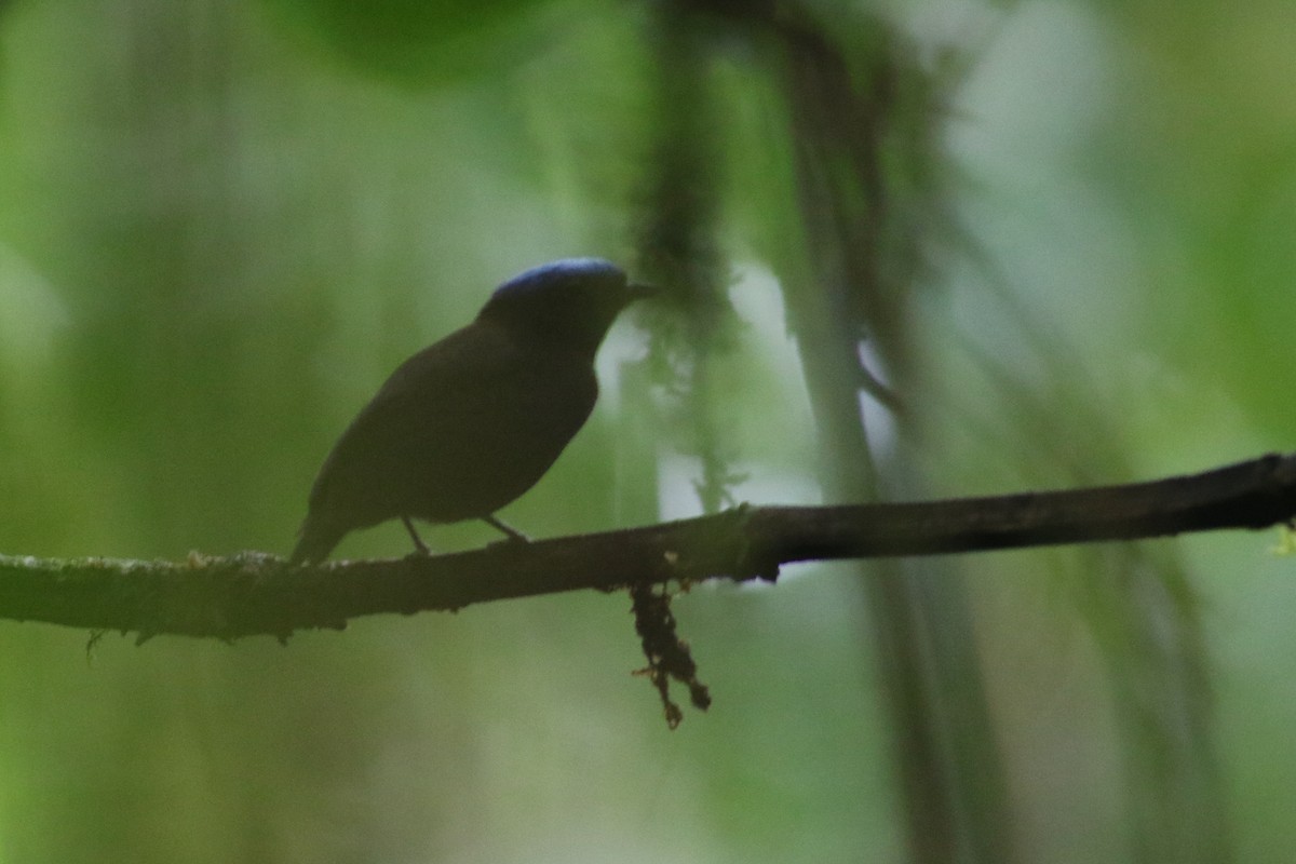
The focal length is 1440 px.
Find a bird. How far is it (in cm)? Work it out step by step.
Pixel: (473, 410)
Edge pixels: (289, 561), (626, 277)
Apparent span = sqrt((626 - 289)^2 + (561 - 277)^2) = 441 px
Real span ≈ 8.4 cm
Distance = focal length * real span / apparent span = 1440 * 8.4 / 441 = 27.4 cm
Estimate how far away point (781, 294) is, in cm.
27.3
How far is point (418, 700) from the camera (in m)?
0.276
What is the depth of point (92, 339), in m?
0.299
